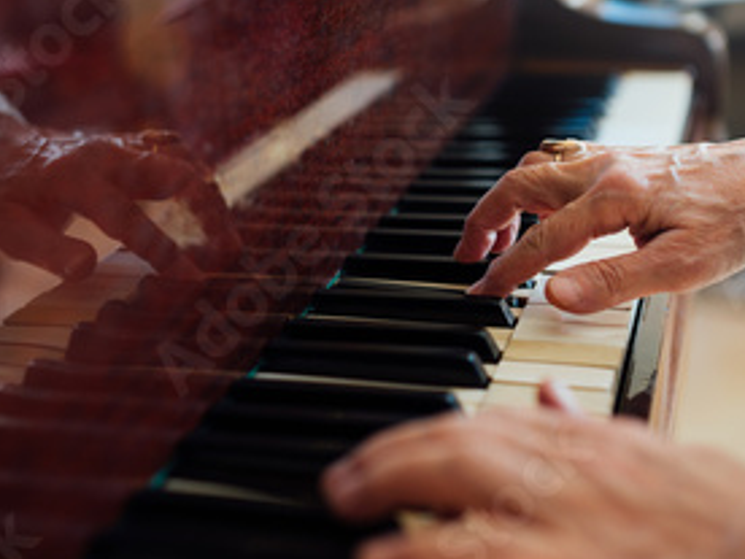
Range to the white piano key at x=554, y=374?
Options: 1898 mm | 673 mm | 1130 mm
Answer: 673 mm
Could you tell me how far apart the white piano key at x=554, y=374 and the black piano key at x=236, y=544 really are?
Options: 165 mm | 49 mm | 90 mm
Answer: 165 mm
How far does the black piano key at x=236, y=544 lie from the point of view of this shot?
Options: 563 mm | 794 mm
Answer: 563 mm
